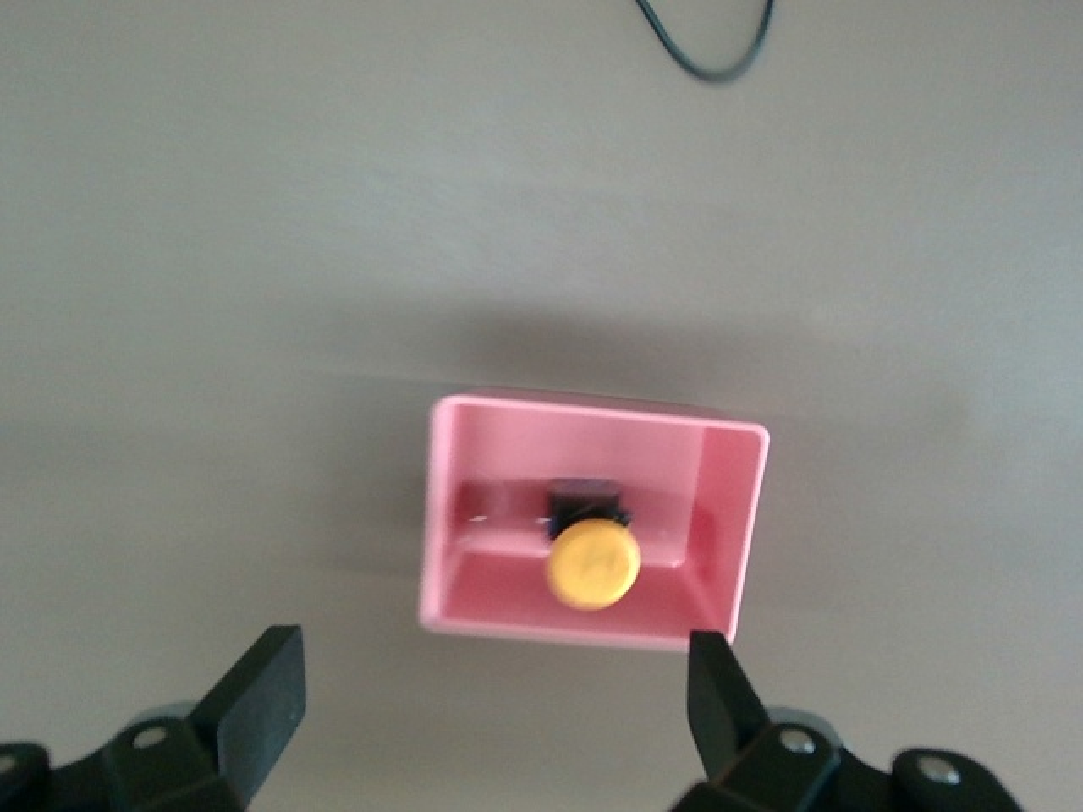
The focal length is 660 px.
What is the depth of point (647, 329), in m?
0.343
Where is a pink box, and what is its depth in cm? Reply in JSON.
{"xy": [686, 466], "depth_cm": 35.7}
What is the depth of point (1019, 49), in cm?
32.0
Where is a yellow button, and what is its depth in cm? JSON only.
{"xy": [593, 567], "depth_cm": 28.3}
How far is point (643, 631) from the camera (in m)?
0.312
